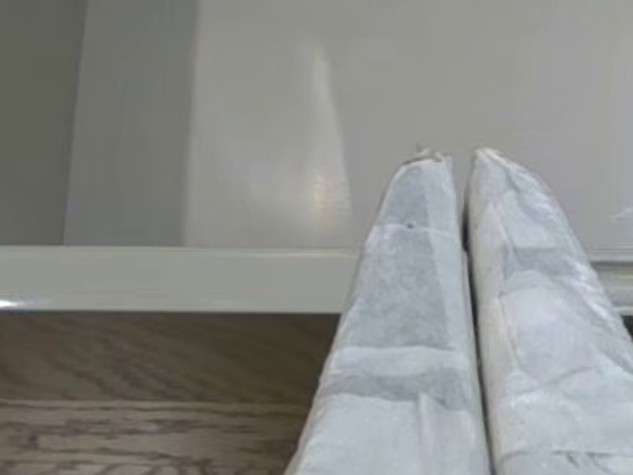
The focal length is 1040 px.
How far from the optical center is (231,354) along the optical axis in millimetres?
399

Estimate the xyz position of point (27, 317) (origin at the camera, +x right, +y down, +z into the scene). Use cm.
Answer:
(-8.9, 2.5, 32.9)

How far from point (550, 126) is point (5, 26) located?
267 mm

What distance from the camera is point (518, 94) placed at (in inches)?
21.07

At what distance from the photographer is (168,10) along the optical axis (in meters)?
0.57

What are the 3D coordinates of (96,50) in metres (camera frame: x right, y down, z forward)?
(-0.117, -0.100, 0.567)

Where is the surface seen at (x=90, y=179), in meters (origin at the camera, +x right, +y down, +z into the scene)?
(-0.116, -0.030, 0.545)

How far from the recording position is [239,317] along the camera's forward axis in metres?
0.32

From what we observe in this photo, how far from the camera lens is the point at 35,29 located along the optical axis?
0.50 metres

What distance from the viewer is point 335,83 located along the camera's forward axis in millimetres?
547

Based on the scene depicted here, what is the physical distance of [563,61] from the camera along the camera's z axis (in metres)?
0.54

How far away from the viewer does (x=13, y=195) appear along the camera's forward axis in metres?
0.47

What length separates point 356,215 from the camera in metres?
0.52
